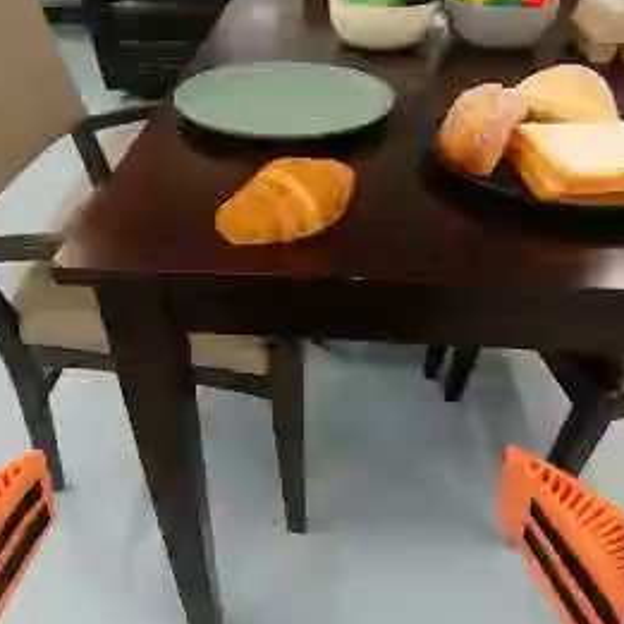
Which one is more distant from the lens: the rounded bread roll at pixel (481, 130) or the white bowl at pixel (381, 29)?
The white bowl.
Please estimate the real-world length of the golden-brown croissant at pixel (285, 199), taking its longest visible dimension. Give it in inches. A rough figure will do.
About 4 inches.
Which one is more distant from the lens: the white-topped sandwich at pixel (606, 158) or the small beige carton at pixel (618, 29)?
The small beige carton.
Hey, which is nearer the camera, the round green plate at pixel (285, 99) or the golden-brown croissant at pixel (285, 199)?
The golden-brown croissant.
